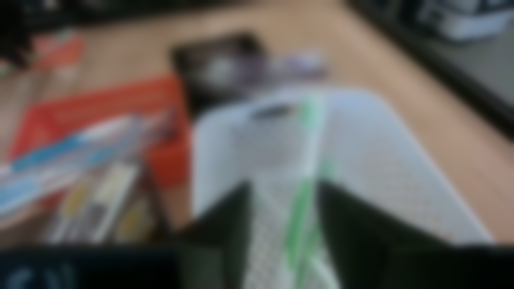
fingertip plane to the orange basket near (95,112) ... 7 inches.
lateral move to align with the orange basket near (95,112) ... Left by 7 inches.
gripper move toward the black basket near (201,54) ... Left by 3 inches, up by 2 inches, forward by 11 inches.
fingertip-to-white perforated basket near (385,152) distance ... 5 inches.
